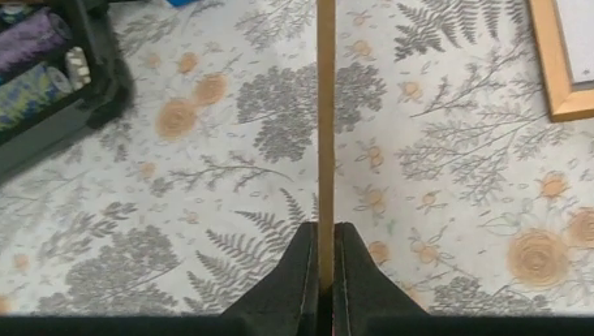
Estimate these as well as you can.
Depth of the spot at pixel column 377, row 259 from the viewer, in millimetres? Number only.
423

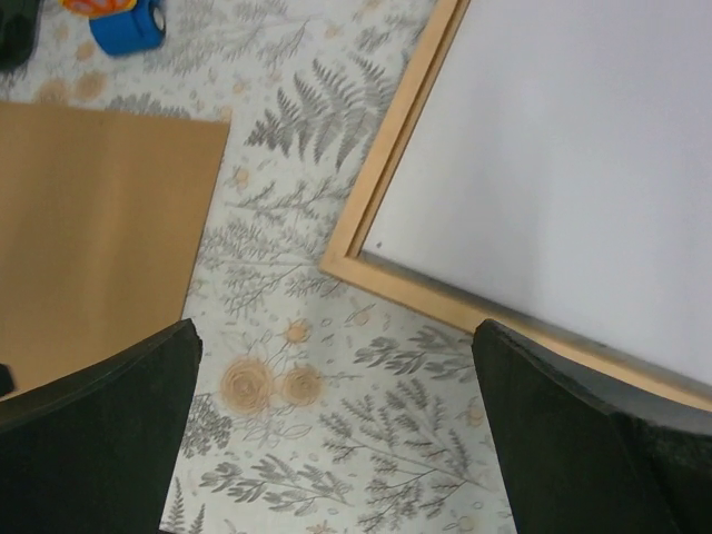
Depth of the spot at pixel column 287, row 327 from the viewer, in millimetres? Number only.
351

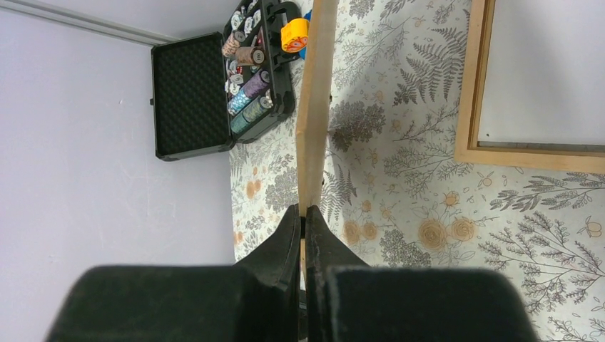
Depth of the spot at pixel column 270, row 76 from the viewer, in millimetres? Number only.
632

